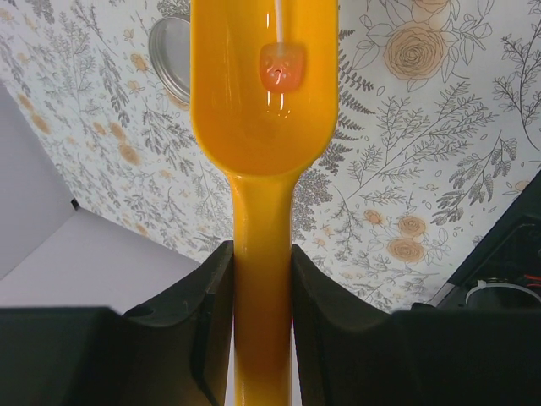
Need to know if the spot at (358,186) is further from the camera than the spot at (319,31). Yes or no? Yes
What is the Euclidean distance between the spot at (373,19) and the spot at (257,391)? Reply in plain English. Roughly 9.4 in.
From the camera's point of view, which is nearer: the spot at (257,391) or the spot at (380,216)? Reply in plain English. Looks like the spot at (257,391).
